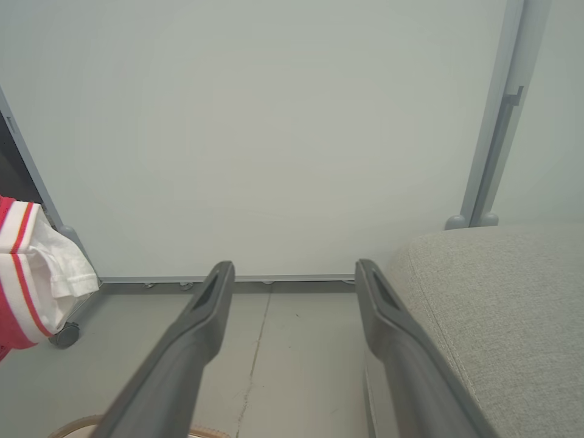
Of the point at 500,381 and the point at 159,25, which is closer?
the point at 500,381

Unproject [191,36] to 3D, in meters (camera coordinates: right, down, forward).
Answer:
(-0.179, -0.325, 0.554)

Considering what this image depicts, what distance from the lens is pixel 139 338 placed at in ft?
2.349

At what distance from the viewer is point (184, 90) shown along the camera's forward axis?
23.43 inches

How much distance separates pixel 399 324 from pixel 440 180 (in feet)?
2.173

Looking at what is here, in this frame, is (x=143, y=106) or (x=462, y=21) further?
(x=143, y=106)

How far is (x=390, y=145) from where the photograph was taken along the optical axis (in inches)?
24.70

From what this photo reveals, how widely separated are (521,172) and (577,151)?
0.371 ft

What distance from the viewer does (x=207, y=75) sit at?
58.2 cm

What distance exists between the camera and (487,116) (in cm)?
59.7

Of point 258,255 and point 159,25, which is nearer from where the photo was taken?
point 159,25

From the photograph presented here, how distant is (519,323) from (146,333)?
2.536 ft

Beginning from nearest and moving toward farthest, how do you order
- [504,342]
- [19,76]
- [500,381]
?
[500,381], [504,342], [19,76]

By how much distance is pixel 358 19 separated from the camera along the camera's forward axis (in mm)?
536

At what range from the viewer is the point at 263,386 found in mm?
585

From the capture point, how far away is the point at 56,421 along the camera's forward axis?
1.745 ft

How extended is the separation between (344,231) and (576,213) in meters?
0.537

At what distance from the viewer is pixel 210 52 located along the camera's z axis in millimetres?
564

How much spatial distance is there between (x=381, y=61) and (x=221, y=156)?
1.182 feet

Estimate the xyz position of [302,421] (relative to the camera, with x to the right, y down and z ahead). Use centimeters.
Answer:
(2.0, 37.4, 51.9)

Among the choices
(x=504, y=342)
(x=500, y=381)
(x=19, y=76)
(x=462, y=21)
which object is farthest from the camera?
(x=19, y=76)

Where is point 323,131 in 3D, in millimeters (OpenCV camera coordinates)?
(65, -177, 620)

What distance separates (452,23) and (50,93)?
2.531 ft
